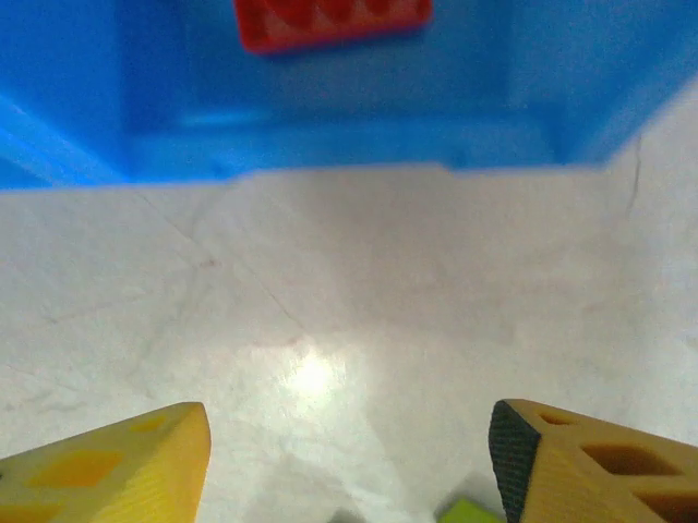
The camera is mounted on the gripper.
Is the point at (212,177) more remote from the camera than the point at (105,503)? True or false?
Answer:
true
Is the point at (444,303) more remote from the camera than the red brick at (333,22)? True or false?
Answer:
true
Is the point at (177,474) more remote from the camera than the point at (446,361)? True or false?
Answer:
false
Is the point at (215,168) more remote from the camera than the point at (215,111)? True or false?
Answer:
false
